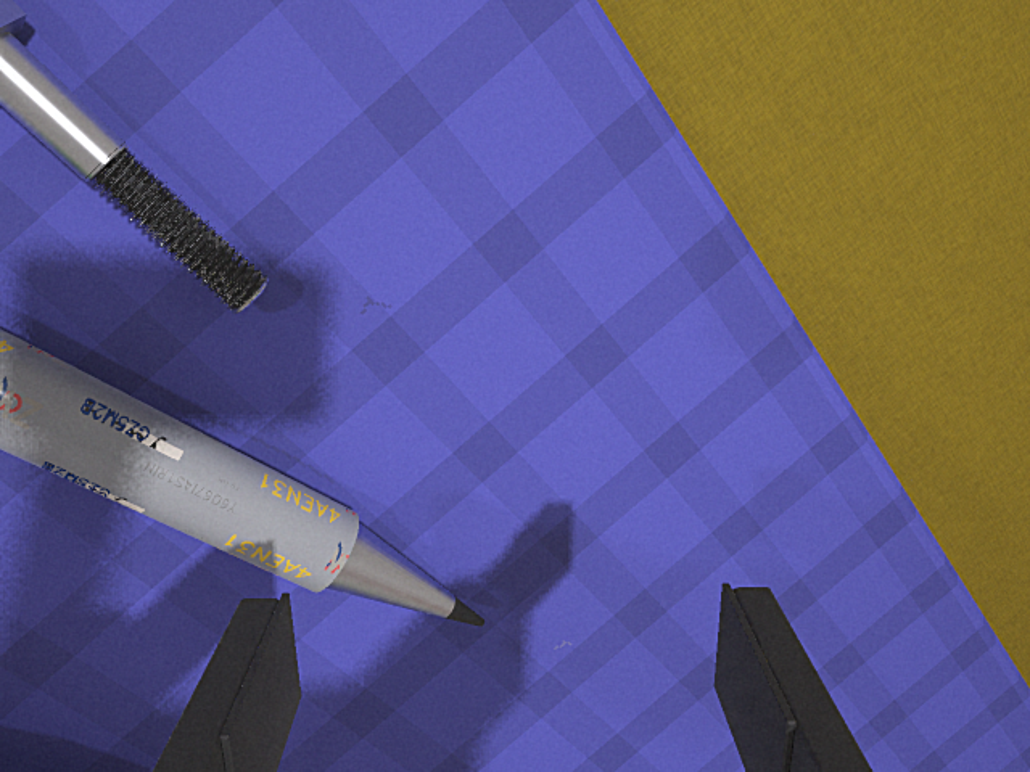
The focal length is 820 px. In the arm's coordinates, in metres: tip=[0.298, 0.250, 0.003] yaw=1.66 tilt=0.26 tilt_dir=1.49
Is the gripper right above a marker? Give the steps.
Marker: at (198, 484)
Where the gripper would land: (432, 459)
Gap right in the image ≈ -0.038 m
Gap up in the image ≈ 0.008 m (measured in the arm's xy plane; from this camera angle, the point appears below the landing spot)
Image right, in the arm's axes = (cos(yaw), sin(yaw)) = (cos(1.66), sin(1.66)) = (-0.089, 0.996)
Image up, in the arm's axes = (-sin(yaw), cos(yaw)) = (-0.996, -0.089)
Move = gap right × image right + gap up × image up = -0.038 × (-0.089, 0.996) + 0.008 × (-0.996, -0.089) = (-0.005, -0.039) m
Target = tip + move = (0.298, 0.250) + (-0.005, -0.039) = (0.293, 0.211) m
Distance to move = √((-0.005)² + (-0.039)²) = 0.039 m
Lined up (within 0.02 m)? 0.039 ≥ 0.02, so no
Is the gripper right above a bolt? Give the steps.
Bolt: at (115, 171)
Where the gripper would land: (432, 459)
Gap right in the image ≈ -0.042 m
Gap up in the image ≈ 0.055 m
Image right, in the arm's axes = (cos(yaw), sin(yaw)) = (cos(1.66), sin(1.66)) = (-0.089, 0.996)
Image up, in the arm's axes = (-sin(yaw), cos(yaw)) = (-0.996, -0.089)
Move = gap right × image right + gap up × image up = -0.042 × (-0.089, 0.996) + 0.055 × (-0.996, -0.089) = (-0.051, -0.047) m
Target = tip + move = (0.298, 0.250) + (-0.051, -0.047) = (0.247, 0.203) m
Distance to move = √((-0.051)² + (-0.047)²) = 0.069 m
Lined up (within 0.02 m)? 0.069 ≥ 0.02, so no
